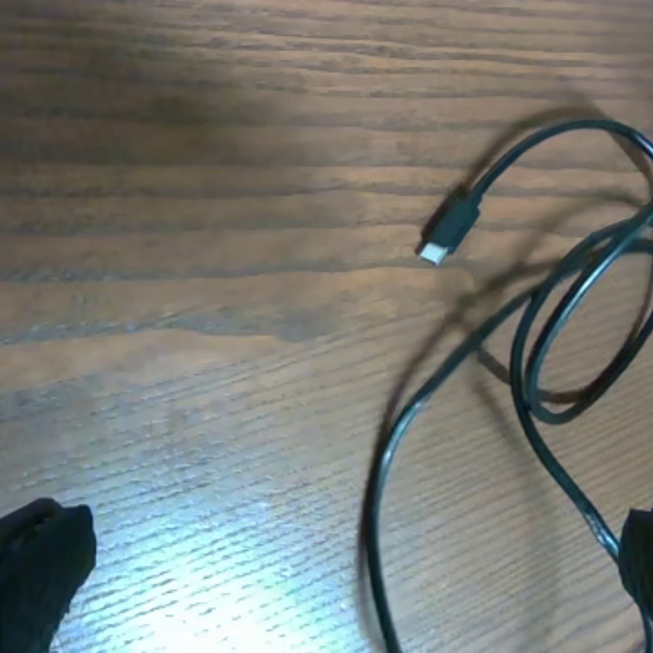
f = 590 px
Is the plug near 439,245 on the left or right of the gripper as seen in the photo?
Right
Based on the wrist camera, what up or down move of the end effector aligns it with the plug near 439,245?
Up: 0.004 m
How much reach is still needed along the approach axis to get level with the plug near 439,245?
0.135 m
